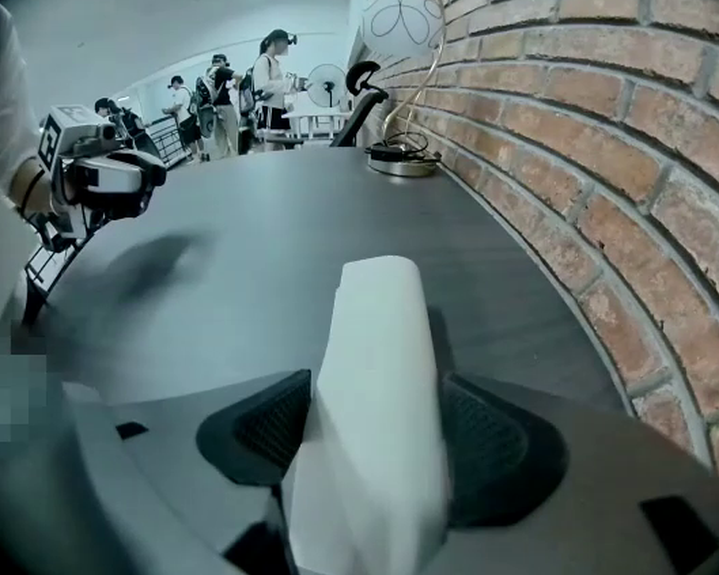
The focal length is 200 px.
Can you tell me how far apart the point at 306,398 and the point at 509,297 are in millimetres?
194

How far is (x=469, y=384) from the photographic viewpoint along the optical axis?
64mm

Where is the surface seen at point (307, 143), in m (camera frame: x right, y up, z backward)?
(-0.428, 1.132, -1.404)

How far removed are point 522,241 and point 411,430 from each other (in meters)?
0.283

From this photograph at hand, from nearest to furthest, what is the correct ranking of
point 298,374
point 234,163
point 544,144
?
point 298,374, point 544,144, point 234,163

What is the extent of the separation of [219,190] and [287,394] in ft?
1.323

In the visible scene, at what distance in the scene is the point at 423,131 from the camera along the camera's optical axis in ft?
1.629

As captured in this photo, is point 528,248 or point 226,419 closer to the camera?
point 226,419

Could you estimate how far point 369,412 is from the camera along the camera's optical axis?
7.3 centimetres

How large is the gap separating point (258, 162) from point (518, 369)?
1.934 ft

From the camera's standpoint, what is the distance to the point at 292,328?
15.2 centimetres

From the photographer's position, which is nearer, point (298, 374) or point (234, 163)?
point (298, 374)

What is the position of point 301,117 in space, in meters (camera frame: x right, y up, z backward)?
(-0.508, 1.386, -1.368)

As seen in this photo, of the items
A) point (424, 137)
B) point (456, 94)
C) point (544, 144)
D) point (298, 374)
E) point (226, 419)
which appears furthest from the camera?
point (424, 137)

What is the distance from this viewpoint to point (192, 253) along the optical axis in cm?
20.8

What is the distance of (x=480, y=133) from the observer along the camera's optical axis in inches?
10.62

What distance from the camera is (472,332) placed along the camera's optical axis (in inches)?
5.86

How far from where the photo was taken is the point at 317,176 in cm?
34.9

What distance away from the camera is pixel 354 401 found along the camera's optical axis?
0.077m

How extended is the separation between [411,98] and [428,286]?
386mm

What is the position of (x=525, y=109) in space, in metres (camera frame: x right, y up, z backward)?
(0.217, 0.239, -0.167)

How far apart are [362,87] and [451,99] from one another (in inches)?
25.12

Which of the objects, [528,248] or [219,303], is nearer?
[219,303]
